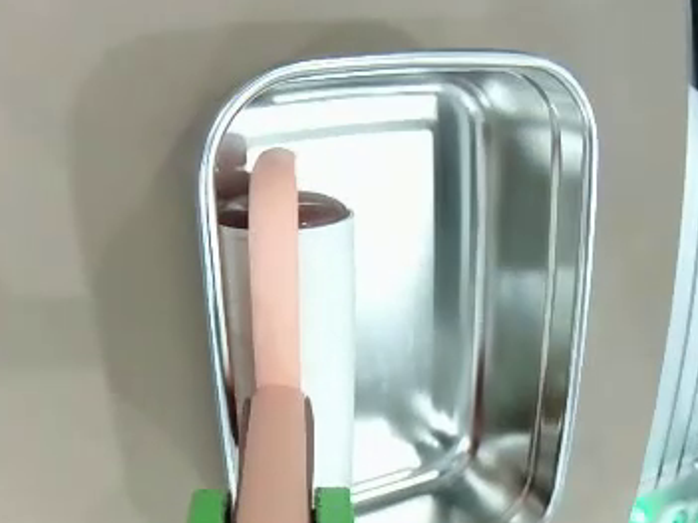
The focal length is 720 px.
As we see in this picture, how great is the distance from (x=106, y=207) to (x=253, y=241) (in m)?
0.068

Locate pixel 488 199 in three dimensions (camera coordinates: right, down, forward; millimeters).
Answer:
(52, -23, 266)

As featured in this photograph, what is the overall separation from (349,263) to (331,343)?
2.3cm

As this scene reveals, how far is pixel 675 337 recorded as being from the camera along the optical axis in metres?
0.578

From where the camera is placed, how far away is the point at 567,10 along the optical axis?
27.1 cm

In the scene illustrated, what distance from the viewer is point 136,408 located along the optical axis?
0.238 m

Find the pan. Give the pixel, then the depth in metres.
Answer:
(522, 311), 0.263 metres

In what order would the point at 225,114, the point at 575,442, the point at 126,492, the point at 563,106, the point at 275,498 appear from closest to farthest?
the point at 275,498 → the point at 225,114 → the point at 563,106 → the point at 126,492 → the point at 575,442

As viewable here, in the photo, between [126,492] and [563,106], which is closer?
[563,106]

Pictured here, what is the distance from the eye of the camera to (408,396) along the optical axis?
0.285m

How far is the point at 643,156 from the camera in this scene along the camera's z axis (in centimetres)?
30.7

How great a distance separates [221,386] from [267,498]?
64 millimetres

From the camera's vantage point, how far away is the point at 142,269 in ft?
0.744

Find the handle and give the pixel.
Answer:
[273,512]

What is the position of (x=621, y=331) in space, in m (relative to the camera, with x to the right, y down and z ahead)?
(0.131, 0.031, 0.330)

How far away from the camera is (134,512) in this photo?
0.248 m

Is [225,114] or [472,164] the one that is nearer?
[225,114]

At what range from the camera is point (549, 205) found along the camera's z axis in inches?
9.47

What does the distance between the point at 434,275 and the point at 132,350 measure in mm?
115

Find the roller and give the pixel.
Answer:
[311, 321]
